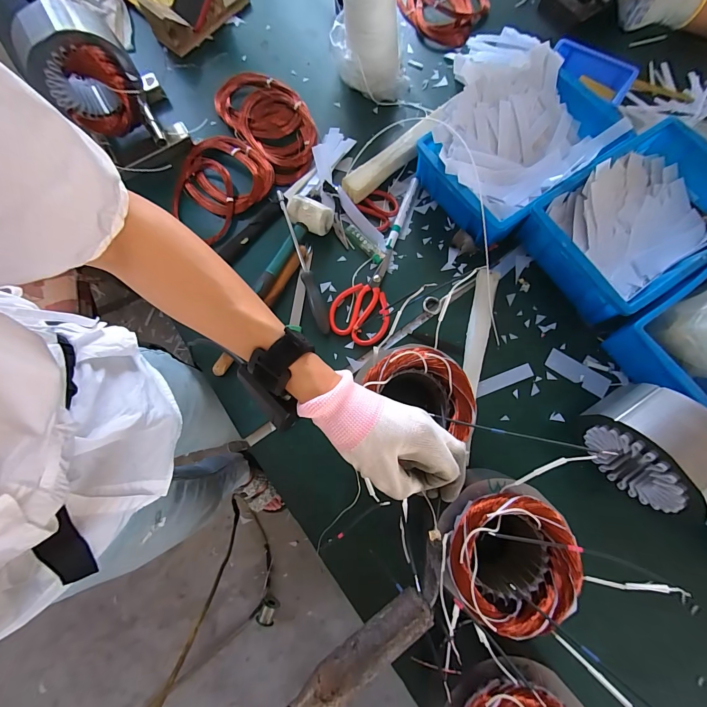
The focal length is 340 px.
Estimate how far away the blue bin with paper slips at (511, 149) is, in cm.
55.1
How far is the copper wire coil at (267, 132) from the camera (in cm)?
62.3
